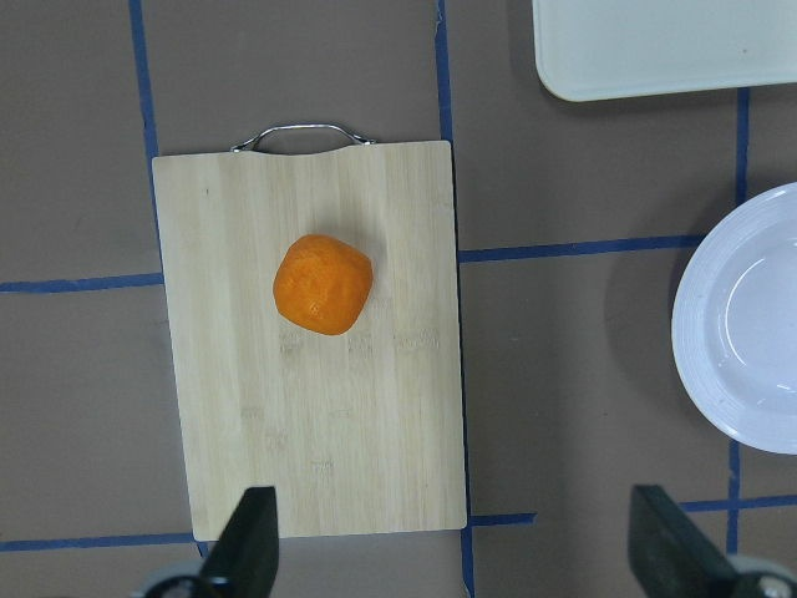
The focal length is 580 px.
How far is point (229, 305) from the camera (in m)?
0.481
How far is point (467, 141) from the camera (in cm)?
46.9
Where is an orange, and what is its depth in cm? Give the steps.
Location: (325, 277)
Edge pixels: (303, 327), (341, 242)
Apparent size = √((341 - 303)² + (327 - 242)²) = 93 px
Actual size ≈ 6.8 cm
Depth = focal length · actual size / apparent size = 580 · 6.8 / 93 = 42.4 cm
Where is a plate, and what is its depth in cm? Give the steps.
Location: (735, 314)
Edge pixels: (734, 211), (734, 437)
Apparent size = 437 - 211 = 226 px
Actual size ≈ 18.3 cm
Depth = focal length · actual size / apparent size = 580 · 18.3 / 226 = 47.0 cm
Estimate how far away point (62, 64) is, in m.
0.462
